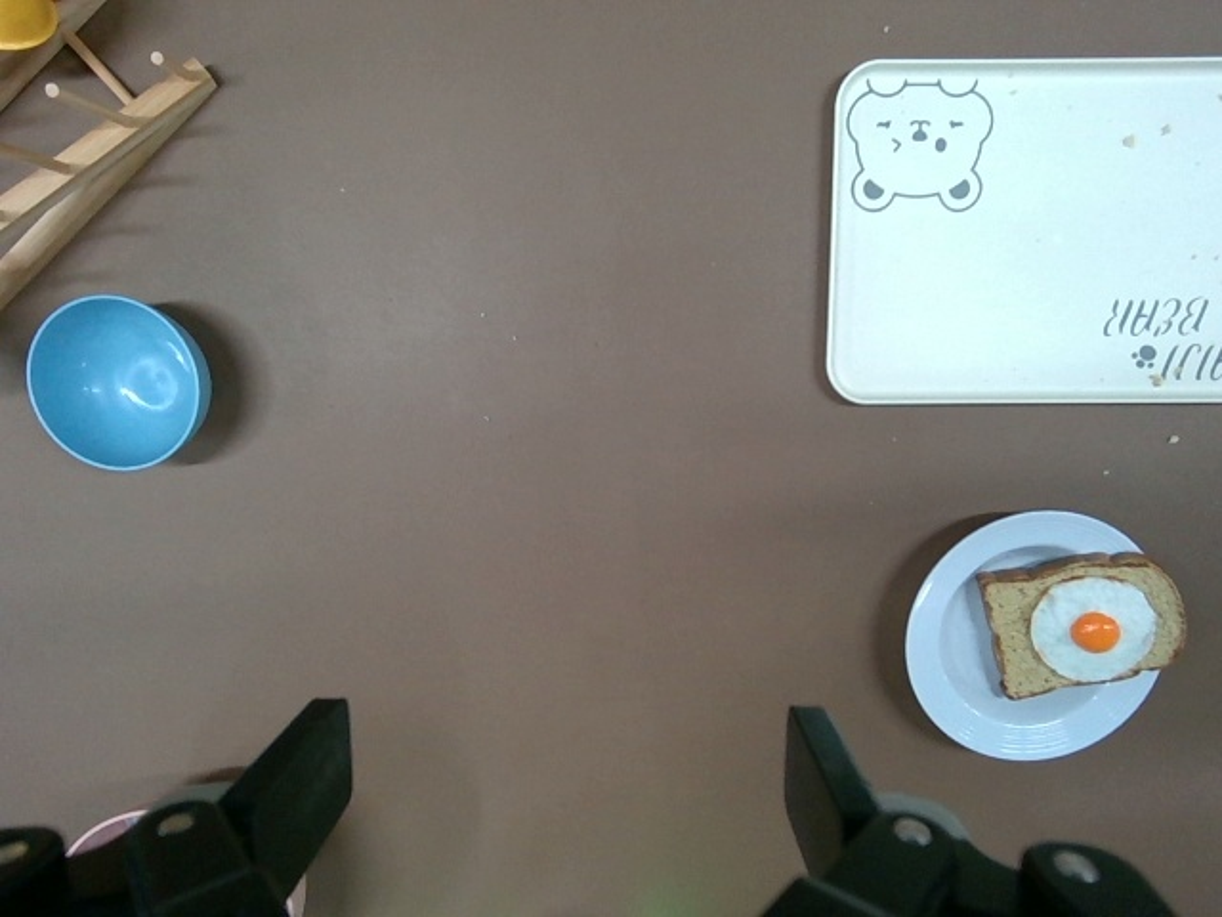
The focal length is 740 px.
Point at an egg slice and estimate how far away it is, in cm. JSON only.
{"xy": [1093, 621], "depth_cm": 58.7}
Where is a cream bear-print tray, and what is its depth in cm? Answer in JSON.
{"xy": [1028, 205], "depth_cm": 59.3}
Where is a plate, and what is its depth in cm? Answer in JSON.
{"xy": [951, 667], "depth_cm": 63.3}
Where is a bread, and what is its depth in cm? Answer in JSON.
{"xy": [1012, 593], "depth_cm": 59.6}
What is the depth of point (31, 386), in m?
0.570
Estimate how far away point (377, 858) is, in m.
0.685
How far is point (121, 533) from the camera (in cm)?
64.0
